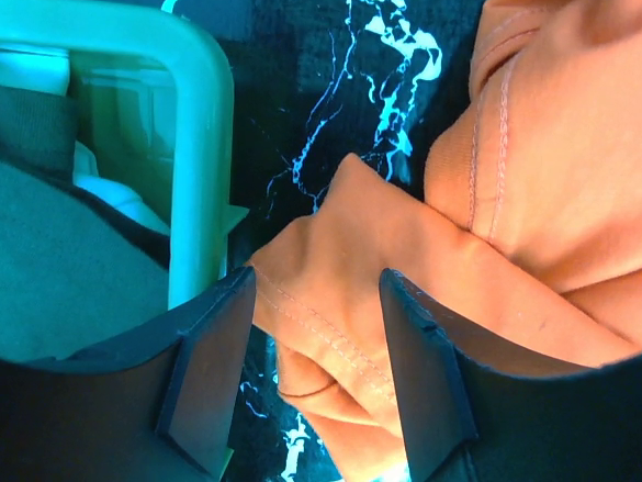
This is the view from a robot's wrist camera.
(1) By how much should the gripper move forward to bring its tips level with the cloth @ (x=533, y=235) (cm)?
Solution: 1.3 centimetres forward.
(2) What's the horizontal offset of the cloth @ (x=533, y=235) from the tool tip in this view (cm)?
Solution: Roughly 7.8 centimetres right.
